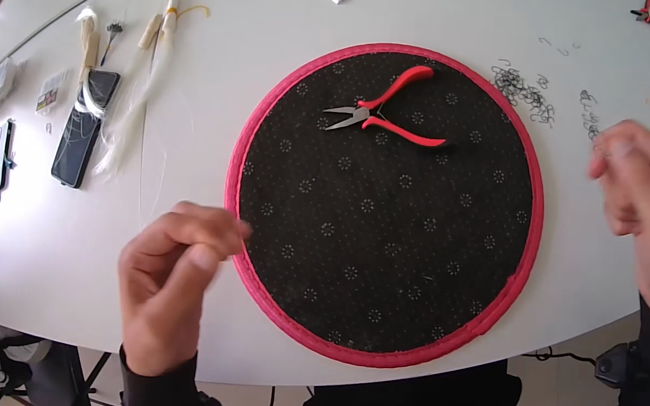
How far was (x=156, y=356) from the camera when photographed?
0.171 m

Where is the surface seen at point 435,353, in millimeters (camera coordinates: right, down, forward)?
(96, 131, 257)

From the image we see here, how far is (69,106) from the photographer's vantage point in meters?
0.380

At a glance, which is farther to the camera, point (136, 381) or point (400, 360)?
point (400, 360)

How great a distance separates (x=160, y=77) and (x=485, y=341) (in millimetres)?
454

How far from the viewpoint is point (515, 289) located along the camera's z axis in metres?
0.255

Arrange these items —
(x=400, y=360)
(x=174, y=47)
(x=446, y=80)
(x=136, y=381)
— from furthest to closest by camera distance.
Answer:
1. (x=174, y=47)
2. (x=446, y=80)
3. (x=400, y=360)
4. (x=136, y=381)

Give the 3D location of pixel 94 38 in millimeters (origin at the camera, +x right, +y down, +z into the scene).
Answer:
(-366, -259, 384)

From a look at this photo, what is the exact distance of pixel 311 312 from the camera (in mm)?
277

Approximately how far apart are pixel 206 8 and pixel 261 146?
23.5cm

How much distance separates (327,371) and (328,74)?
27.8 cm

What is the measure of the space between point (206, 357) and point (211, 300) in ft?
0.208

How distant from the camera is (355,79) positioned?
303mm

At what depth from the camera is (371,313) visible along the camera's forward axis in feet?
0.883

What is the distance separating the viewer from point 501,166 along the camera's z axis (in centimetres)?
27.5

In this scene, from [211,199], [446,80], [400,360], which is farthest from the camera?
[211,199]

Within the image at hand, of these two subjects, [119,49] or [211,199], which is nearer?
[211,199]

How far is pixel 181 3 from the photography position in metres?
0.372

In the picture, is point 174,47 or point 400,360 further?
point 174,47

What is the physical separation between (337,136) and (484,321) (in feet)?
0.702

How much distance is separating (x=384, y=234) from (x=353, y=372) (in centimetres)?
12.6

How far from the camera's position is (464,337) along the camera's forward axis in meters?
0.254

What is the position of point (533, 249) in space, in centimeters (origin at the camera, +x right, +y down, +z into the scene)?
(19.1, 4.3, 25.9)
